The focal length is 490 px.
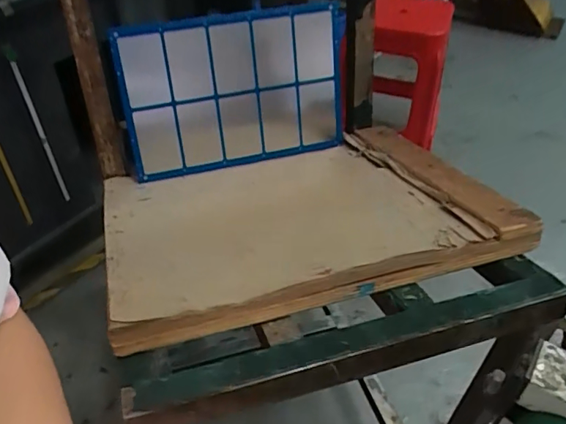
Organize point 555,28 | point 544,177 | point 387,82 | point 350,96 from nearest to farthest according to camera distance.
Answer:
point 350,96, point 387,82, point 544,177, point 555,28

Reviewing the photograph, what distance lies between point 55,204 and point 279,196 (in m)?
0.709

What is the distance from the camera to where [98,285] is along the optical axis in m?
1.099

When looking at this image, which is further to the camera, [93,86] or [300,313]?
[93,86]

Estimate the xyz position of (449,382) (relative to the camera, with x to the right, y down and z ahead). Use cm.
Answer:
(33.4, 34.5, 101.1)

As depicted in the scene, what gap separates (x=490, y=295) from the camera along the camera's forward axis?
45.0 centimetres

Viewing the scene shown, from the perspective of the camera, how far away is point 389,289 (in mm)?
459

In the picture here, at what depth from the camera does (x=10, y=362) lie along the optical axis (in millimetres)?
293

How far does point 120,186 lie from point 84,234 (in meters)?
0.550

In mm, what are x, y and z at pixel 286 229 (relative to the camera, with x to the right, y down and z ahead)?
(4, 19, 511)

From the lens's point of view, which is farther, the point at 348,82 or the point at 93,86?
the point at 348,82

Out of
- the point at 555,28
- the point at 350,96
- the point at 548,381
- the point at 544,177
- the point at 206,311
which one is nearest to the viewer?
the point at 548,381

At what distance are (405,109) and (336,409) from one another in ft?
3.265

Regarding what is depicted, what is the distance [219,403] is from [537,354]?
23.0 centimetres

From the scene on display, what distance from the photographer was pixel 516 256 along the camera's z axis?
488 mm

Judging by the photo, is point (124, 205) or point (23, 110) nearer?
point (124, 205)

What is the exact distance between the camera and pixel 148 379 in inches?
15.04

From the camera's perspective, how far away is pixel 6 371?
0.288 m

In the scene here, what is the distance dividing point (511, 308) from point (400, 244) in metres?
0.106

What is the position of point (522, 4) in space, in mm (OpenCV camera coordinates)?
(928, -806, 1964)

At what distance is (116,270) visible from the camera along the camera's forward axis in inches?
18.17

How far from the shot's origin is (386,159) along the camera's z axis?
2.097ft

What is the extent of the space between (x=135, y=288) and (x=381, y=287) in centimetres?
22.3
